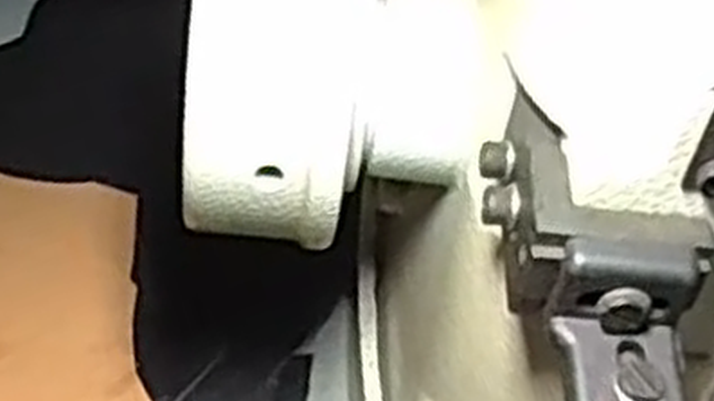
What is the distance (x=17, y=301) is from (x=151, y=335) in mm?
53

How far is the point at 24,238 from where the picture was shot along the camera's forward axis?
46.9 cm

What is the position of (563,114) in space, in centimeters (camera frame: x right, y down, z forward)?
(4.0, -1.7, 25.6)

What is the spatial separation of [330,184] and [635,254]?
0.073 m

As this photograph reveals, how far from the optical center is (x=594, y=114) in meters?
0.251

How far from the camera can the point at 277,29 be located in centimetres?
27.7

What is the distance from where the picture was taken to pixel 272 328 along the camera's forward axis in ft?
1.494

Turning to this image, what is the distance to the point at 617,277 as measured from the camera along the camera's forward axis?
24.0 centimetres

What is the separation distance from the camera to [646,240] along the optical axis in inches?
9.59

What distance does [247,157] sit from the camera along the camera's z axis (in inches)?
11.09

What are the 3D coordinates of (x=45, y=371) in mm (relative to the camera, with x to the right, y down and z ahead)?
(-108, 59, 432)

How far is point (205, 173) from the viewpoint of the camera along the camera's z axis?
0.283 metres

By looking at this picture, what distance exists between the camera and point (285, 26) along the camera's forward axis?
277 millimetres

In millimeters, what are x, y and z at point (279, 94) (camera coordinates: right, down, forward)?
(-17, -23, 278)
